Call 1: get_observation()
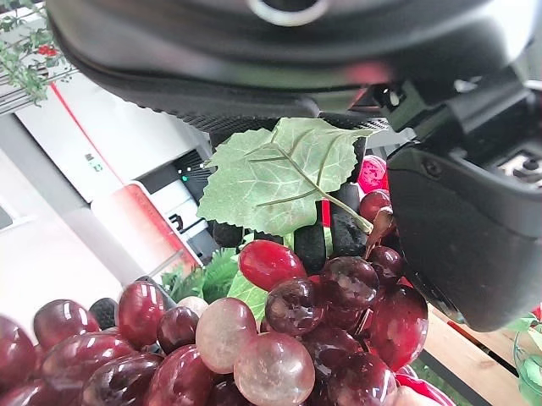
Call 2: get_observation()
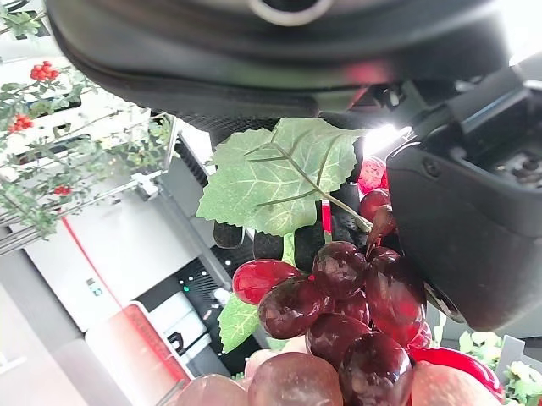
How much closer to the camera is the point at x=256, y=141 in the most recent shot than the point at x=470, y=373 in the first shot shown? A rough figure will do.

12 in

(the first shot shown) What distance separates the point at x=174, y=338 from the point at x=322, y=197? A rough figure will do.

approx. 3 in

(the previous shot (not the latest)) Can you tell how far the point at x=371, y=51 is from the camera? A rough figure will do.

approx. 2 in

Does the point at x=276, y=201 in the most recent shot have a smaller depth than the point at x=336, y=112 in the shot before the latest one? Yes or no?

no

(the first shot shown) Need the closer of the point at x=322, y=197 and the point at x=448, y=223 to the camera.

the point at x=448, y=223

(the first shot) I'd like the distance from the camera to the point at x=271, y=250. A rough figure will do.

approx. 4 in

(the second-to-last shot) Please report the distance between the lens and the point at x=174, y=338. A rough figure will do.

approx. 4 in

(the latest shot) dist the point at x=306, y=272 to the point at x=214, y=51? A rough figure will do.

approx. 3 in

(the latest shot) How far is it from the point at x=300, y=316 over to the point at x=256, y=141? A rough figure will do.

approx. 3 in

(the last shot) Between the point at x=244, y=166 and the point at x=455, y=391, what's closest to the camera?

the point at x=455, y=391

